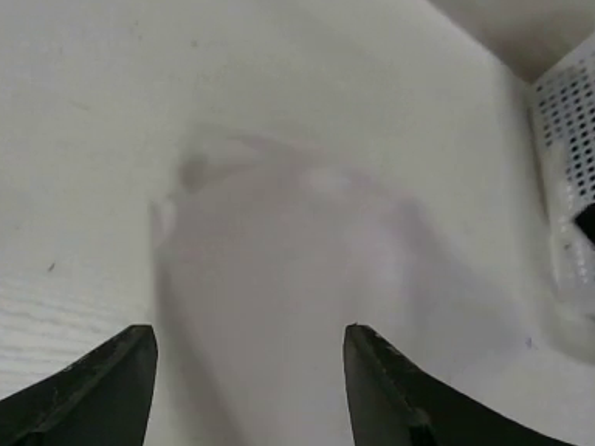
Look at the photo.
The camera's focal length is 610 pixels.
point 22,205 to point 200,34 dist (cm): 17
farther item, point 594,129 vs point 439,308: point 594,129
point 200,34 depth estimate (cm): 38
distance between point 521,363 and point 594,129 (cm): 27
